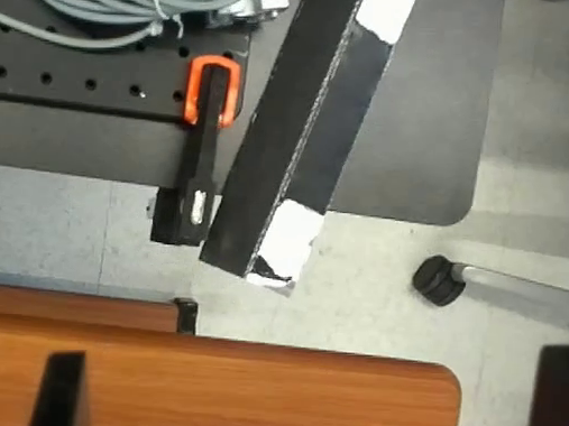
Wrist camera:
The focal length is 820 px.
1. How far is the spot at pixel (330, 260) from me, looking through this camera in feet?
4.4
2. Report the depth value at the spot at pixel (416, 276). [feet]
4.5
3. Depth estimate for the spot at pixel (533, 342), please. [feet]
4.7
4. what's the real distance the spot at pixel (330, 260) to the spot at pixel (533, 195)
[feet]
1.2
5. In this picture, how far from the camera is the spot at pixel (134, 294) in feet?
4.1
6. The spot at pixel (532, 216) — depth in feet?
4.6
7. distance from camera to the spot at pixel (533, 195) in feet?
4.6
8. Calculate the distance from the spot at pixel (134, 294) to the spot at pixel (532, 216). [feet]
2.2
